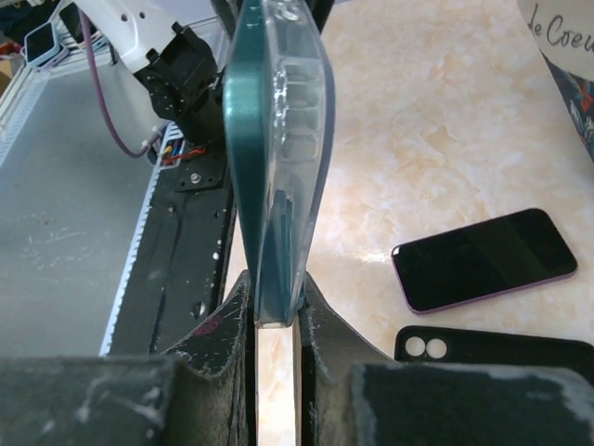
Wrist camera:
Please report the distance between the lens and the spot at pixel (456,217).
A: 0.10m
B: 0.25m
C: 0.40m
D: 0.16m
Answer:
C: 0.40m
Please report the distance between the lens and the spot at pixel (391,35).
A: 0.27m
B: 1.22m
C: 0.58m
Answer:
C: 0.58m
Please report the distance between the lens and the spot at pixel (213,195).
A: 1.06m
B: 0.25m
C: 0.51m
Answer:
C: 0.51m
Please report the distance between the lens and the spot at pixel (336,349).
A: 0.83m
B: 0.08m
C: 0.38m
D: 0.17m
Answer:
B: 0.08m
